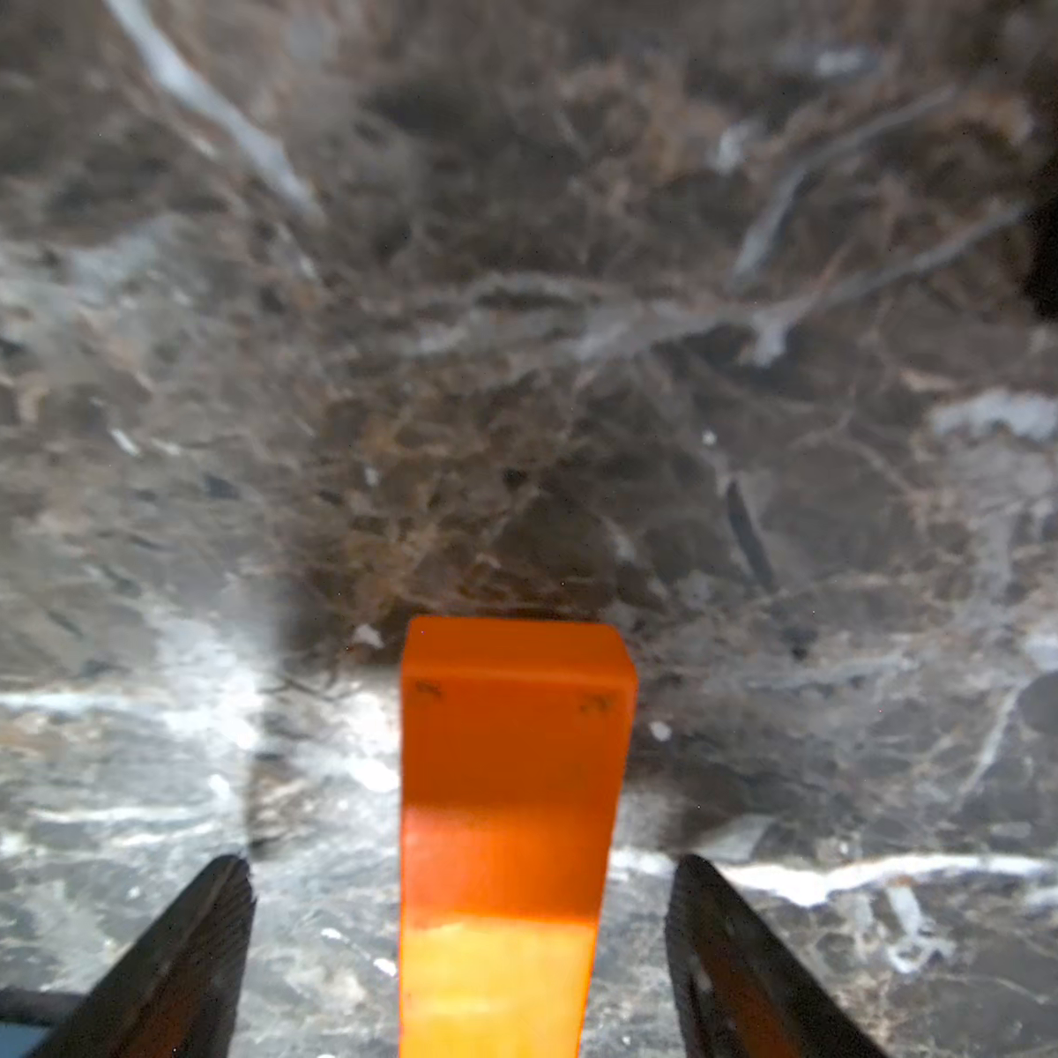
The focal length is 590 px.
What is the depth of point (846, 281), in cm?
6.9
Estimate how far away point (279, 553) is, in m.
0.082
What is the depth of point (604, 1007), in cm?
11.1
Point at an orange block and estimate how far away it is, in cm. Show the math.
Position in the image: (511, 804)
Edge pixels: (399, 837), (613, 837)
Span in pixels = 613 - 399 = 214 px
Real span ≈ 2.9 cm
Depth = focal length × real span / span in pixels = 590 × 2.9 / 214 = 8.0 cm
